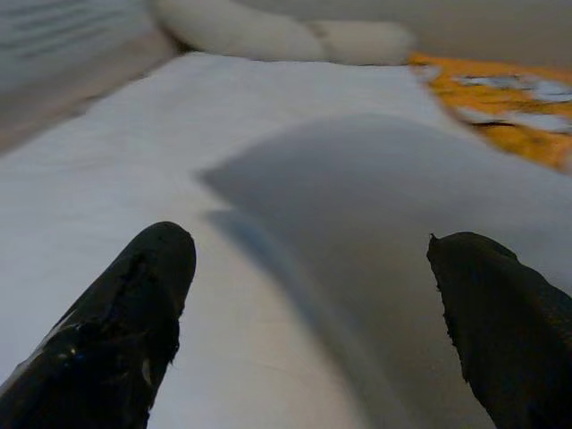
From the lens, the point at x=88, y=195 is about 458 mm away.
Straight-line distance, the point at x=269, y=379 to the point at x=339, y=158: 182 mm.
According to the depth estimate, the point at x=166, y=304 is 76 mm from the camera.
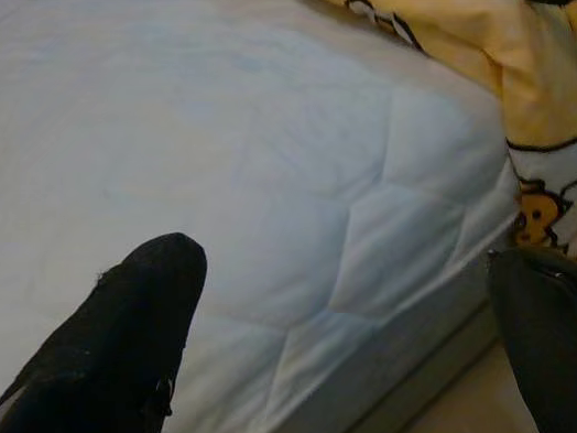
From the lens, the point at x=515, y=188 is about 408 mm away.
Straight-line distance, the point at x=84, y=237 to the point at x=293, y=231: 178 mm.
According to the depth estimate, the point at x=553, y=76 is 352 mm from the camera.
